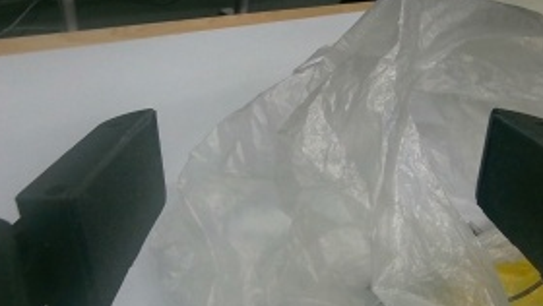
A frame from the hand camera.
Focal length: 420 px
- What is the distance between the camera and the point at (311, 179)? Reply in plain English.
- That's 176mm.
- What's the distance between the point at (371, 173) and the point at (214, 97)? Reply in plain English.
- roughly 243mm
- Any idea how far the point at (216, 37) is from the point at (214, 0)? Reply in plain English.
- It comes to 1768mm.
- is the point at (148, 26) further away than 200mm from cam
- yes
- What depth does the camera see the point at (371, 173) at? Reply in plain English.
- The depth is 162mm.
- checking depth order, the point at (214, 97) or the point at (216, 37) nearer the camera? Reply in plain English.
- Should be the point at (214, 97).
